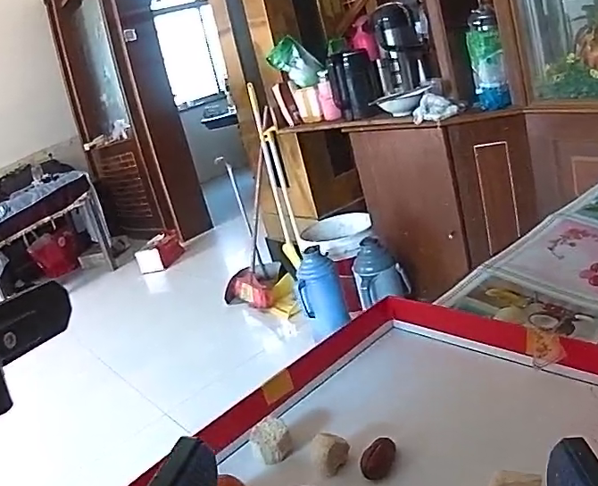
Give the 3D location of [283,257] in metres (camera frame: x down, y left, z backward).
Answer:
(0.066, 0.071, -2.489)

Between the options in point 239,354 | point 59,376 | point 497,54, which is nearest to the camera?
point 497,54

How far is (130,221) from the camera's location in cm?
424.6

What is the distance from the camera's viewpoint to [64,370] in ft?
7.72

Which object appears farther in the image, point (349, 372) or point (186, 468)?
point (349, 372)

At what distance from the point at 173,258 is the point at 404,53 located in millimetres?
2115

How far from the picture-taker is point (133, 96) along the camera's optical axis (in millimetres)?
3531

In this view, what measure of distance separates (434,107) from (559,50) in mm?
407

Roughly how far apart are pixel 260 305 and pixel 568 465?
228.7 cm

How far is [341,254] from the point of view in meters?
1.90

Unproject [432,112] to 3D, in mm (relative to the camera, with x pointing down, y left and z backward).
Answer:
(-387, -379, -1543)

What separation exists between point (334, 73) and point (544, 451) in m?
1.65

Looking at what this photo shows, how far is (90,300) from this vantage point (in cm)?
315.9

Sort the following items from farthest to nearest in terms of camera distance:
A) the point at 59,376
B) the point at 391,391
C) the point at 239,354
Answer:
the point at 59,376
the point at 239,354
the point at 391,391

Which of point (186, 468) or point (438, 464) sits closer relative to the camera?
point (186, 468)

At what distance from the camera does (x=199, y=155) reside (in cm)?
459.5

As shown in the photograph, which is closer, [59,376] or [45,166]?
[59,376]

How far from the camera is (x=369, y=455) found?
0.29 metres

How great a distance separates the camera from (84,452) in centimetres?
170.1

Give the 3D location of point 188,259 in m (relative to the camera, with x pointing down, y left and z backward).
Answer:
(0.093, 0.679, -3.343)

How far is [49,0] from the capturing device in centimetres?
426.8

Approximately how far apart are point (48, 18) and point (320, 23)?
3464 millimetres

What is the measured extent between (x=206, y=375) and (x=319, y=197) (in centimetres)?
85.0
